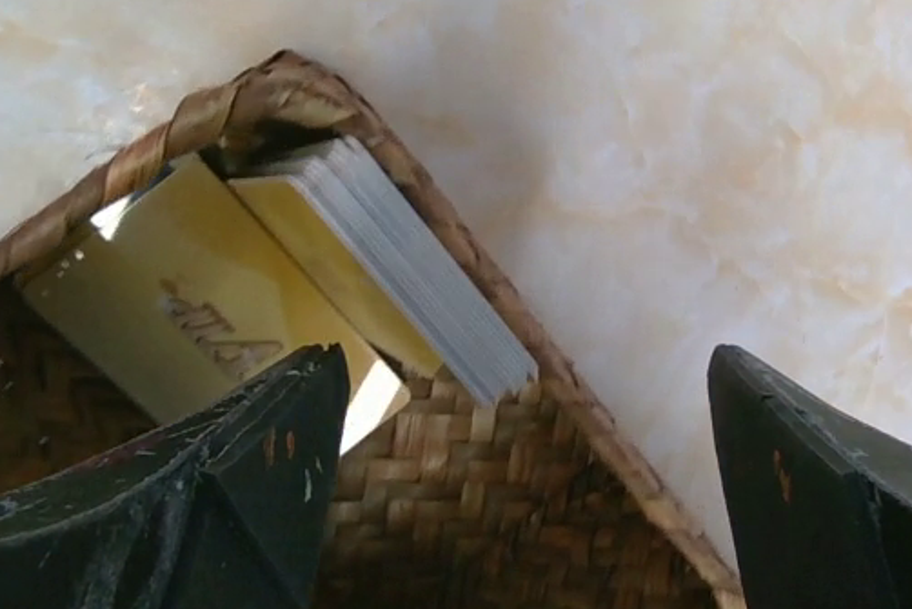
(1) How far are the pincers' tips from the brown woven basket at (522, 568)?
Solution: Around 0.103 metres
